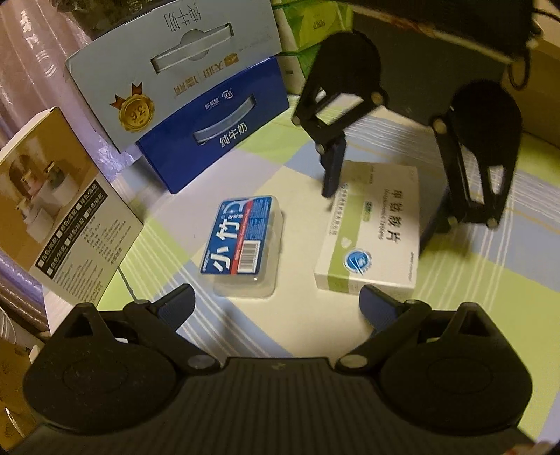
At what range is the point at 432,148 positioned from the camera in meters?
0.25

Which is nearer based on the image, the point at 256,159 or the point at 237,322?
the point at 237,322

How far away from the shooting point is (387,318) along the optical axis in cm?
10.3

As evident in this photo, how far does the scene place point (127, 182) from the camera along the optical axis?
37.0 cm

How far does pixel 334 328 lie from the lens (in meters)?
0.17

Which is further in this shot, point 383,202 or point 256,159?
point 256,159

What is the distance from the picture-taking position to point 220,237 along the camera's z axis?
0.20 meters

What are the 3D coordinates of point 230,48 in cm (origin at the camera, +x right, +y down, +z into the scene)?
(-5.9, -21.8, 26.7)

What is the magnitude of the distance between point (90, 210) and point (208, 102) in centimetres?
18.4

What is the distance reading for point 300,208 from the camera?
0.24m

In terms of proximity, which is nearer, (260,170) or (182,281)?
(182,281)

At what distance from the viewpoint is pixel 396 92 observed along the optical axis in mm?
121

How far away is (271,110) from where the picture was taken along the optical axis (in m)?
0.36

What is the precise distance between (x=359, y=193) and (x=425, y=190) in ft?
0.26

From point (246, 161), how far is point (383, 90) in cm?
21.2

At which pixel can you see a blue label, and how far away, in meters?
(242, 242), 0.195 meters

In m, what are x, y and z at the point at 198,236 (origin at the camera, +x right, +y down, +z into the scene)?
(-0.080, 0.013, 0.254)

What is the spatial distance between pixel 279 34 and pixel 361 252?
1.099ft
